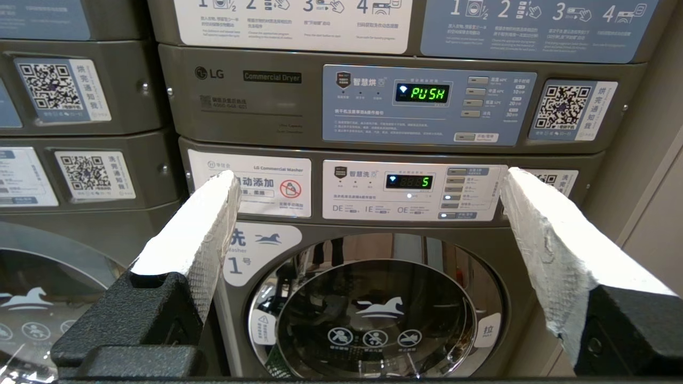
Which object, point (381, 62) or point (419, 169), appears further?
point (419, 169)

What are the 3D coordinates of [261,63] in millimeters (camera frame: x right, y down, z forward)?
(-102, -164, 442)

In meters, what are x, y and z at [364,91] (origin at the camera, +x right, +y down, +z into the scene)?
(0.031, -0.131, 0.455)

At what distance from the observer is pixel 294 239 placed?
23.13 inches

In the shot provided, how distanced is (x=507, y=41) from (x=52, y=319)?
959 mm

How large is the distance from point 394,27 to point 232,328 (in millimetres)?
645

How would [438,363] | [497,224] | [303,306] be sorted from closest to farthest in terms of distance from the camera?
[497,224] → [303,306] → [438,363]

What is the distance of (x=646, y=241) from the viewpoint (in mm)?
558

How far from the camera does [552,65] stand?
444mm

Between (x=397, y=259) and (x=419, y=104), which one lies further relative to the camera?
(x=397, y=259)

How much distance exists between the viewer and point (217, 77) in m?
0.46

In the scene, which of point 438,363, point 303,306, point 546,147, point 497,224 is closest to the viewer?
point 546,147

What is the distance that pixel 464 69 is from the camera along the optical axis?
1.447ft

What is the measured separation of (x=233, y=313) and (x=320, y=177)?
0.37 meters

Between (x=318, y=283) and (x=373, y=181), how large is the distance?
24.3 cm

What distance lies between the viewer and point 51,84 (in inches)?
18.63

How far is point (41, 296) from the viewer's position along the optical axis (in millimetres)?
685

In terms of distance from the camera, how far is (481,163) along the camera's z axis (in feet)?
1.68

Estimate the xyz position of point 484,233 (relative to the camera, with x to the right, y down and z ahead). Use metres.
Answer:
(0.240, 0.070, 0.584)

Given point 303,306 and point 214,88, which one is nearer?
point 214,88

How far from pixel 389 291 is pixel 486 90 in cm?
40.1

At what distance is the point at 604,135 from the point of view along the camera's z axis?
50.8cm

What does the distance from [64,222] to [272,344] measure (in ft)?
1.45
